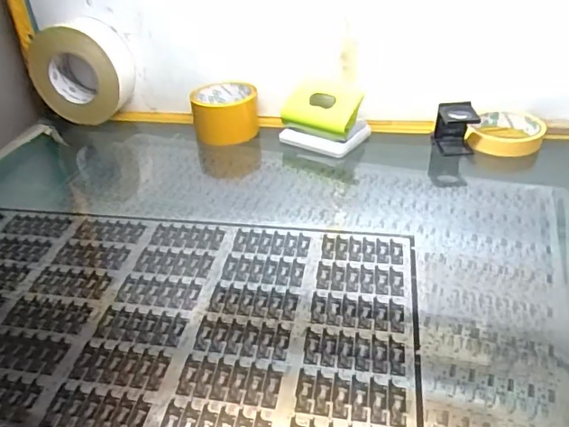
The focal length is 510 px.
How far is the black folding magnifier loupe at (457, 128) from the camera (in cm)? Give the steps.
Endpoints: (456, 102), (456, 156)
Physical size ~ 6.7 cm
Apparent size = 156 - 102 = 54 px
Distance from the camera = focal length * physical size / apparent size = 510 * 6.7 / 54 = 63.3 cm
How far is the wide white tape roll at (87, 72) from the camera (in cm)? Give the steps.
Endpoints: (28, 71), (136, 71)
Physical size ~ 15.9 cm
Apparent size = 136 - 28 = 108 px
Distance from the camera = focal length * physical size / apparent size = 510 * 15.9 / 108 = 75.1 cm
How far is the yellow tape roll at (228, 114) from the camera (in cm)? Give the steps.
Endpoints: (191, 114), (257, 114)
Physical size ~ 9.2 cm
Apparent size = 257 - 191 = 66 px
Distance from the camera = focal length * physical size / apparent size = 510 * 9.2 / 66 = 71.1 cm
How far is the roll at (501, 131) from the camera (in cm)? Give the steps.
Endpoints: (465, 132), (545, 135)
Physical size ~ 10.0 cm
Apparent size = sqrt((545 - 465)**2 + (135 - 132)**2) = 80 px
Distance from the camera = focal length * physical size / apparent size = 510 * 10.0 / 80 = 63.8 cm
